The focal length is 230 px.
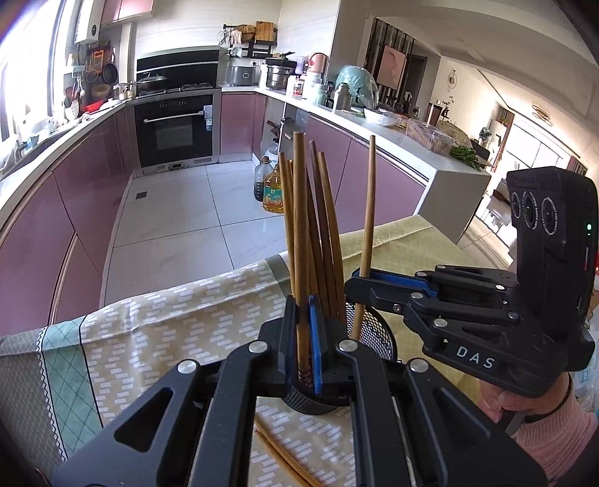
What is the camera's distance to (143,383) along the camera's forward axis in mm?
161

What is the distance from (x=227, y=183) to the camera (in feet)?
6.170

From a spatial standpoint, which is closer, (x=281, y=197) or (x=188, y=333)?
(x=188, y=333)

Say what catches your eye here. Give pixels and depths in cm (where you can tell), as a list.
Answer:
- patterned tablecloth (169, 322): 21.5 cm
- black mesh cup (371, 330)

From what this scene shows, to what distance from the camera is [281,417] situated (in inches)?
6.90

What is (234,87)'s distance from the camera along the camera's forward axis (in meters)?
1.710

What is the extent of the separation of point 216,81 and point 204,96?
45.3 cm

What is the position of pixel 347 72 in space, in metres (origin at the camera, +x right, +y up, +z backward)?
(0.317, 1.160, -1.238)

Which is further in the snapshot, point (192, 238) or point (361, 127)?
point (192, 238)

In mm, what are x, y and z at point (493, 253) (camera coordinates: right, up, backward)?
(2672, -151, -2363)

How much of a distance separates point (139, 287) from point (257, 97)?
73.14 inches

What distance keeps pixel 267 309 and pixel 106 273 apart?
1.292 metres

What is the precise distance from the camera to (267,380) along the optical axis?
67 mm

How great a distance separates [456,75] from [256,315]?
5409 mm

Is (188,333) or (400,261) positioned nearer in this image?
(188,333)

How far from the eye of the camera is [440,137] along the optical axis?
718 mm

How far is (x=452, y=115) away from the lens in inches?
136.40

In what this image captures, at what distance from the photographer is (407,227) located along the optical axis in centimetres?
44.4
